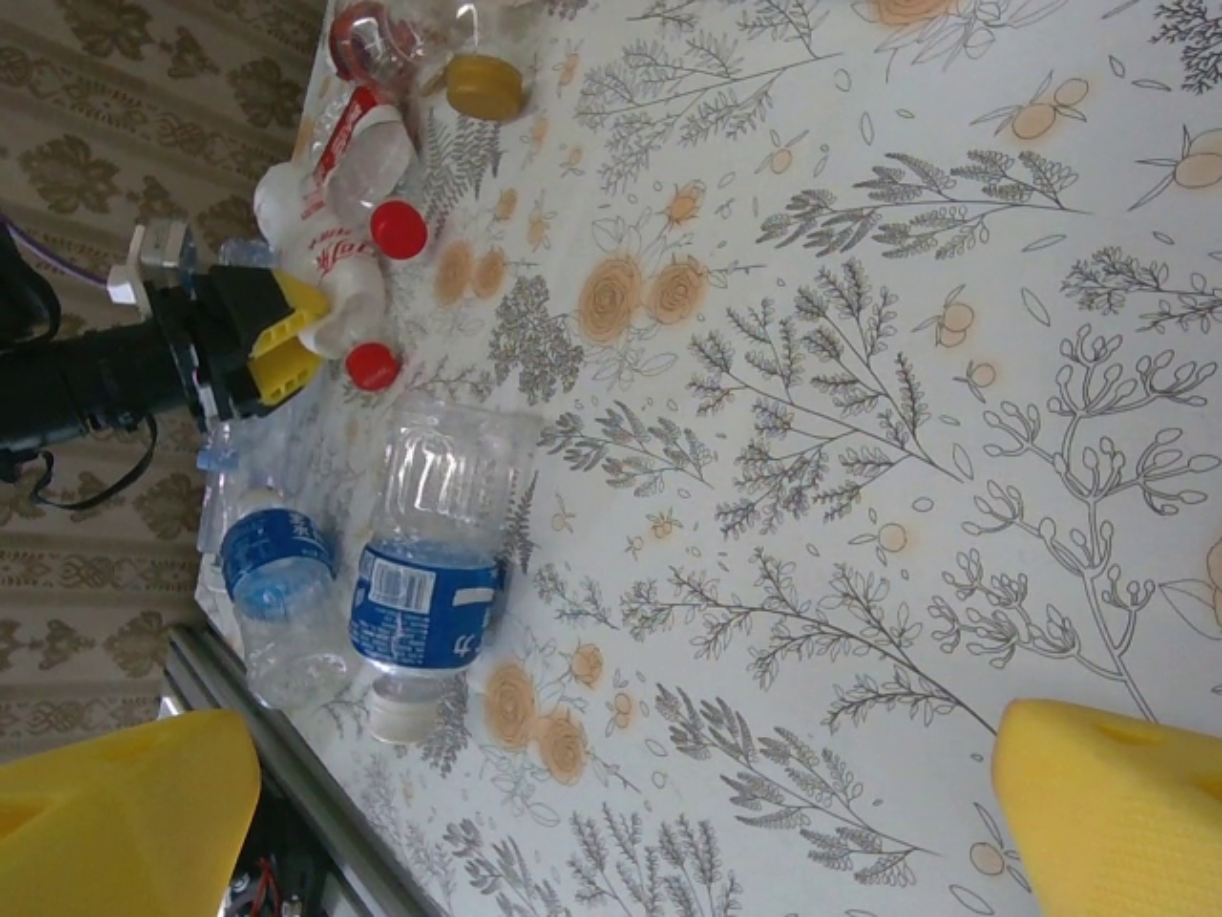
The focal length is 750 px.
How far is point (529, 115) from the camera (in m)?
0.414
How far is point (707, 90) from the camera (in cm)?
31.5
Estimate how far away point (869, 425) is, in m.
0.240
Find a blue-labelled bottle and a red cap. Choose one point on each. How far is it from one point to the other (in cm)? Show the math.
Blue-labelled bottle: at (455, 459), depth ≈ 41.5 cm
Red cap: at (396, 224), depth ≈ 44.1 cm
Difference in the image plane ≈ 14.5 cm
Depth difference = 44.1 - 41.5 = 2.6 cm
Straight-line distance = √(difference in the image plane² + depth difference²) = √(14.5² + 2.6²) = 14.7 cm
